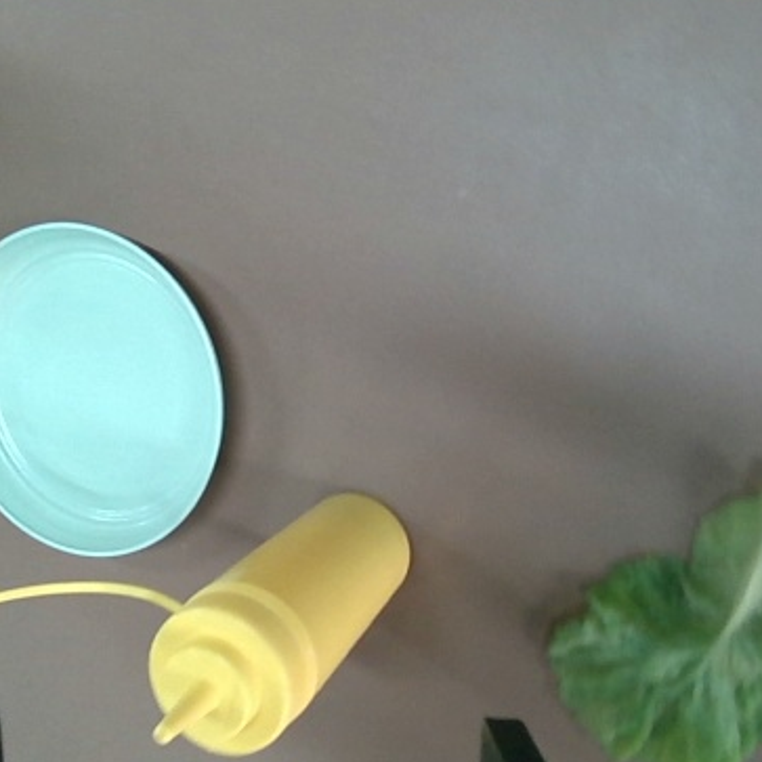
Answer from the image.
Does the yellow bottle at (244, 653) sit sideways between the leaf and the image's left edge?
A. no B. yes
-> B. yes
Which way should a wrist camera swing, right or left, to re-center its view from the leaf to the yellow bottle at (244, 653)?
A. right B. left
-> B. left
